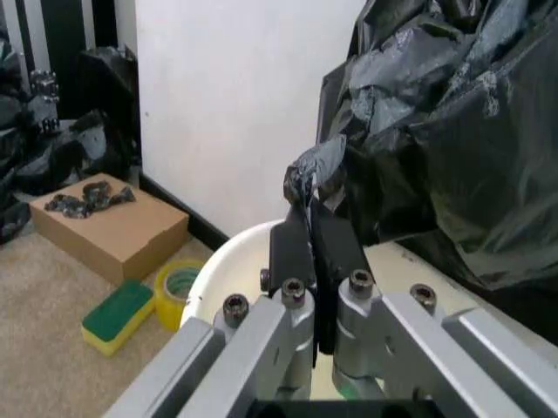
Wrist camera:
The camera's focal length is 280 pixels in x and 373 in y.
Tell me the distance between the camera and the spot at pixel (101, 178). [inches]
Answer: It's roughly 29.8 inches from the lens.
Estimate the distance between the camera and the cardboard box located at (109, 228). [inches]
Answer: About 24.0 inches.
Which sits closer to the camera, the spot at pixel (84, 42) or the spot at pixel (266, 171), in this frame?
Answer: The closer one is the spot at pixel (266, 171).
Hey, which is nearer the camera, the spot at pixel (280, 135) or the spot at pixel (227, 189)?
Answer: The spot at pixel (280, 135), it seems.
